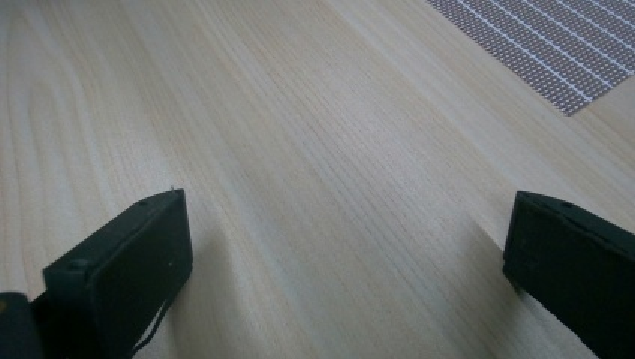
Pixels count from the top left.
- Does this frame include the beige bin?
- No
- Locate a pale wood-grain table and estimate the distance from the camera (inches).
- (300, 150), 5.6in
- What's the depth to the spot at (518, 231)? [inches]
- About 3.5in
